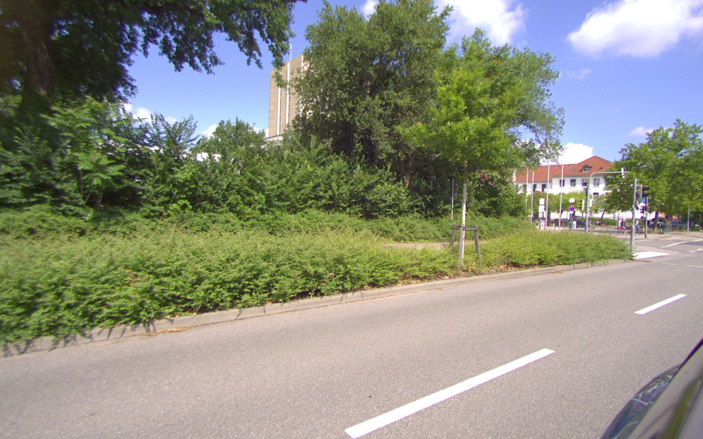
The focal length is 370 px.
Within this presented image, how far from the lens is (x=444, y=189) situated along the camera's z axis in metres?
20.0

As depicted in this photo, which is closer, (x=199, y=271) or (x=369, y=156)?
(x=199, y=271)

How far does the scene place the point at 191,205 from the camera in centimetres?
1183

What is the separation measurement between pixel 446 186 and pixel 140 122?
47.7 feet

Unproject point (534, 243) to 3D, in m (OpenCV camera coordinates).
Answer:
(5.54, 0.71, 11.28)

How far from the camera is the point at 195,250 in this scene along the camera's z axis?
549 cm

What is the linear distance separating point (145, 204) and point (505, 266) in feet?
33.7

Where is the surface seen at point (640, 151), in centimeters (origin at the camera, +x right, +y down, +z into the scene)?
(3318, -751, 4272)

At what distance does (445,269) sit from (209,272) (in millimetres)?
5152

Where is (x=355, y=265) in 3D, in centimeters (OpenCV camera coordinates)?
(7, 79, 654)

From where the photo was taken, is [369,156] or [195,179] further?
[369,156]

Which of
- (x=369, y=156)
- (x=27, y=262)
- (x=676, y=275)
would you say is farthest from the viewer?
(x=369, y=156)

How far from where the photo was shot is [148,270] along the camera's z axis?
188 inches

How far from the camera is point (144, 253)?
4795 millimetres

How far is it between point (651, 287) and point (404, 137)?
21.6 ft

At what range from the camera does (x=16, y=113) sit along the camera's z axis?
35.1 ft

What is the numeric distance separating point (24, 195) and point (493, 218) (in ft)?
67.0

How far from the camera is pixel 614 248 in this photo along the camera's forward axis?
13.8 m

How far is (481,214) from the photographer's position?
69.6 ft

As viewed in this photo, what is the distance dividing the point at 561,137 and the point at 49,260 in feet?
109

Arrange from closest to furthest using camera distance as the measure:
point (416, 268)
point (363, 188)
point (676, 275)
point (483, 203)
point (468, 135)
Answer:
point (416, 268)
point (468, 135)
point (676, 275)
point (363, 188)
point (483, 203)

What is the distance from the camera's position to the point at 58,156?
9.76m

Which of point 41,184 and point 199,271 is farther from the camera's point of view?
point 41,184
